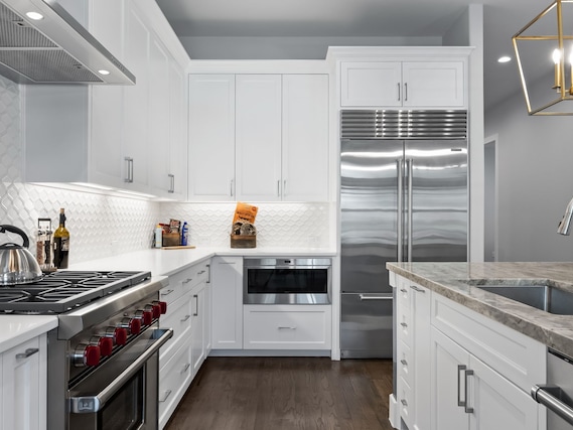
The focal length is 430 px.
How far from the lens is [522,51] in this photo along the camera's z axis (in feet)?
15.4

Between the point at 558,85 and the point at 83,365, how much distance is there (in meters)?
1.92

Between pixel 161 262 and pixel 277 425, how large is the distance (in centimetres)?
118

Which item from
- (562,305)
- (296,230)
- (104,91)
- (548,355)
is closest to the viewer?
(548,355)

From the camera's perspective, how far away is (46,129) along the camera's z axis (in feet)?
6.68

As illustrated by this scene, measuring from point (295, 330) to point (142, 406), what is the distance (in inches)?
76.9

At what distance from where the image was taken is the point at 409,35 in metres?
4.25

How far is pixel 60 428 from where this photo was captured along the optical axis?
1177mm

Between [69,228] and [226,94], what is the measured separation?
1.99 metres

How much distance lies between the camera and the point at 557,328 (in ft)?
3.10

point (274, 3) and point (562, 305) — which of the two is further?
point (274, 3)

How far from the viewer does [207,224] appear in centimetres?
421

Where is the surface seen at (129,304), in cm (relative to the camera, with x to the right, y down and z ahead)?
(-57, 33, 156)

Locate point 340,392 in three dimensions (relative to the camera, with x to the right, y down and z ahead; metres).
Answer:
(0.37, 1.20, 2.91)

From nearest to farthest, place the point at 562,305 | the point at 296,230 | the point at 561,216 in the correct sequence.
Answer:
the point at 562,305, the point at 296,230, the point at 561,216

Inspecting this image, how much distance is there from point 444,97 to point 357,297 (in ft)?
6.00

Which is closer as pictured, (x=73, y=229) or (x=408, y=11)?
(x=73, y=229)

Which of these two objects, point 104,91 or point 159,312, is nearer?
point 159,312

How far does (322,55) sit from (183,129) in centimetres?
159

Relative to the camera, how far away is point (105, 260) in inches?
110

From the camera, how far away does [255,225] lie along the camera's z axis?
13.8 feet

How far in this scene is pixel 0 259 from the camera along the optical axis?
1561mm

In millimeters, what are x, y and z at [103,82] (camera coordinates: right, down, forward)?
(-822, -597, 1935)
